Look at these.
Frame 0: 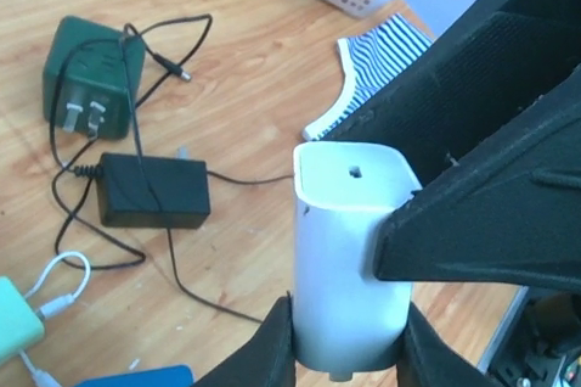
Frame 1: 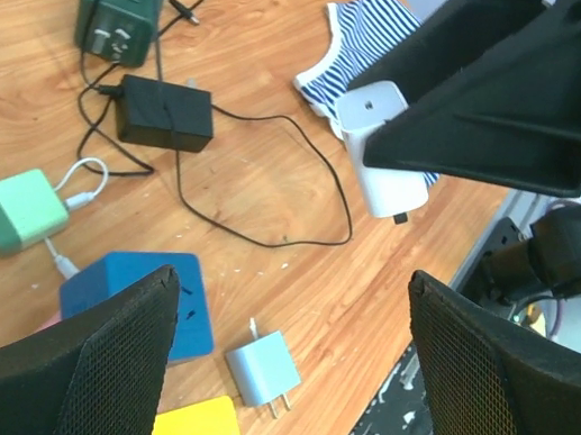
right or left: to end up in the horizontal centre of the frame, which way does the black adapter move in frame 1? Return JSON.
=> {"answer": "right"}
